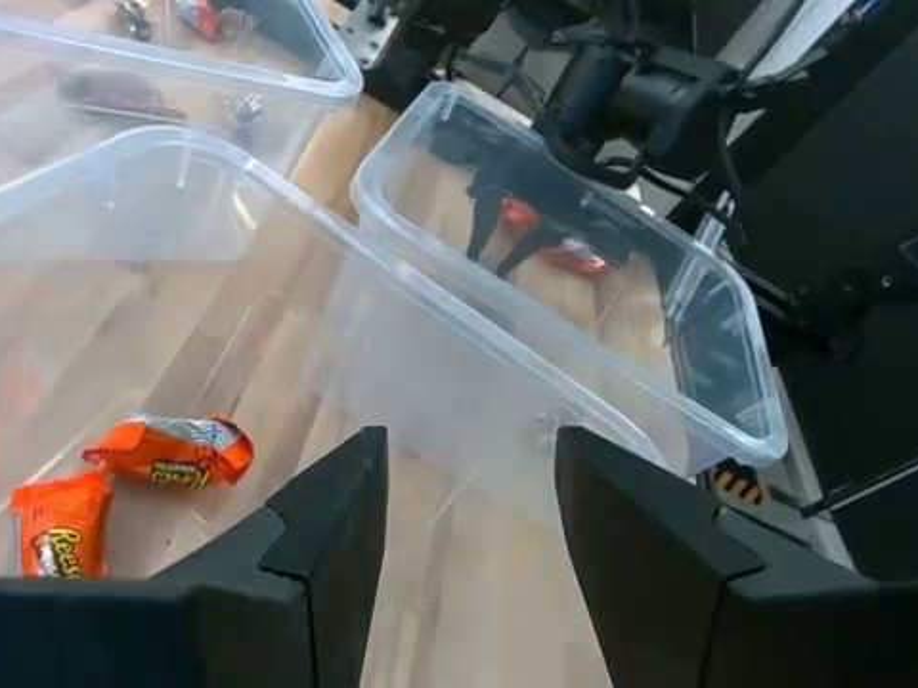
left/right distance from the fingertips to the orange packet at (x=62, y=505) left: 16.4 cm
Forward distance along the approach axis, fingertips to the orange packet at (x=62, y=505)? roughly 12.5 cm
